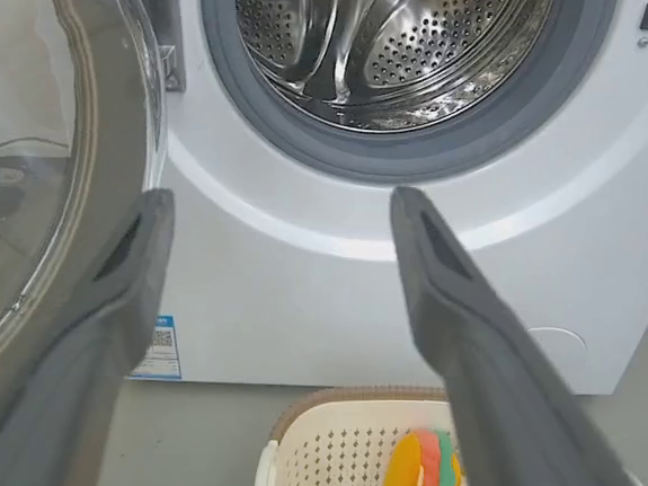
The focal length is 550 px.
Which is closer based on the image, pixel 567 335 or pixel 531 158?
pixel 531 158

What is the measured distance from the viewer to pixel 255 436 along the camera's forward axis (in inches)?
26.45

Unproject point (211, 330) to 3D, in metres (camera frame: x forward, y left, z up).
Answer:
(0.640, 0.131, -0.100)

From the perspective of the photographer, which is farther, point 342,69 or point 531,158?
point 342,69

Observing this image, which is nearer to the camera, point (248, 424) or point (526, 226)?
point (526, 226)

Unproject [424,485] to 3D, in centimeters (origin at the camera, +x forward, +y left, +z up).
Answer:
(50.9, -8.5, -20.9)

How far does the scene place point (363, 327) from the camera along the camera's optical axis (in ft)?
2.085

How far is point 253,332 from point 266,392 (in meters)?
0.118

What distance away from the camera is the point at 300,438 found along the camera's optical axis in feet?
1.775

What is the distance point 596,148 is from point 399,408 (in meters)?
0.309

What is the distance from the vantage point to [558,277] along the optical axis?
1.940ft

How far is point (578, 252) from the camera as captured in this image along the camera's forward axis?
0.570 m

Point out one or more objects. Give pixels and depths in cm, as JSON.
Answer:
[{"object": "machine", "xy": [309, 290], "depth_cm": 60.1}]

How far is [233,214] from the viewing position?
54.0 cm

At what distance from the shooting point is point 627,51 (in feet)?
1.519

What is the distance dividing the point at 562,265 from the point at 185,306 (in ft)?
1.321

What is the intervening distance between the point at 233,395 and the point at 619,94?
548 millimetres

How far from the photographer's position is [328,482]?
59.9cm
